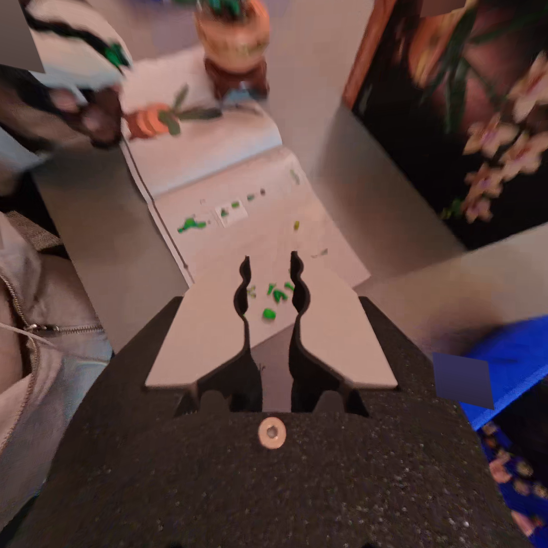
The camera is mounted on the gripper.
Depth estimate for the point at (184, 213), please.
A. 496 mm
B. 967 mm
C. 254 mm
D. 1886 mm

C

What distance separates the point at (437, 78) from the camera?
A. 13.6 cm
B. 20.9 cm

B

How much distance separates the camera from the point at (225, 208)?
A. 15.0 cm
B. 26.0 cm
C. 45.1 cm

B

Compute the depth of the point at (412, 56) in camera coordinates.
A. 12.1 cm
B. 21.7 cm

B

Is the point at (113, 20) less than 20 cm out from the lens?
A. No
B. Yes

A

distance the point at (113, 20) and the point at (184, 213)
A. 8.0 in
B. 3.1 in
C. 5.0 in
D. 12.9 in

D

